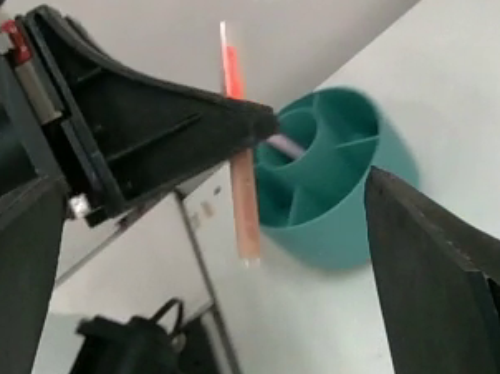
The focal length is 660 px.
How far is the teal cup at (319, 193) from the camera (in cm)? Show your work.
True span: about 14.2 cm
Edge pixels: (285, 248), (374, 105)
Apparent span = sqrt((374 - 285)^2 + (248 - 105)^2) = 168 px
Distance from the camera = focal length * true span / apparent span = 660 * 14.2 / 168 = 55.8 cm
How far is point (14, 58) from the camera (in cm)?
28.5
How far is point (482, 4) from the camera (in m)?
0.687
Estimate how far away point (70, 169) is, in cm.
28.2
